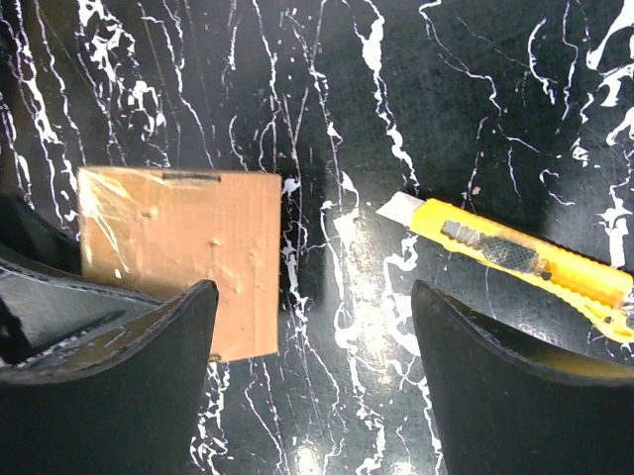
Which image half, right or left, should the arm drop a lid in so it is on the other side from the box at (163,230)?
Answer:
right
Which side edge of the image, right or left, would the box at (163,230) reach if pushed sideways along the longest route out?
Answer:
right
